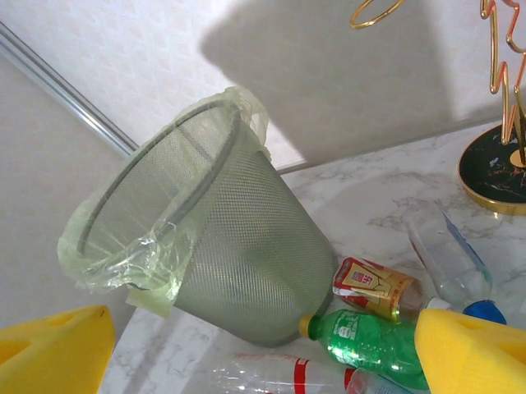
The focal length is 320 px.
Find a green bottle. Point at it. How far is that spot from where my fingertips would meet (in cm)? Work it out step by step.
Where the fingertips would meet: pixel (264, 324), depth ≈ 9.3 cm
Green bottle: pixel (370, 342), depth ≈ 34.3 cm
Ahead = object depth - fingertip depth = 34.3 - 9.3 = 25.0 cm
Right of the fingertips ≈ 11.4 cm
Down from the fingertips ≈ 11.7 cm
Distance = √(ahead² + right² + down²) = √(25.0² + 11.4² + 11.7²) = 29.9 cm
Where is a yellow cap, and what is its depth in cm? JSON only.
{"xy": [306, 320], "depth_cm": 42.0}
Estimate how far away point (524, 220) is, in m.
0.38
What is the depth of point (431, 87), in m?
0.51
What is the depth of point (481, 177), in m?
0.42
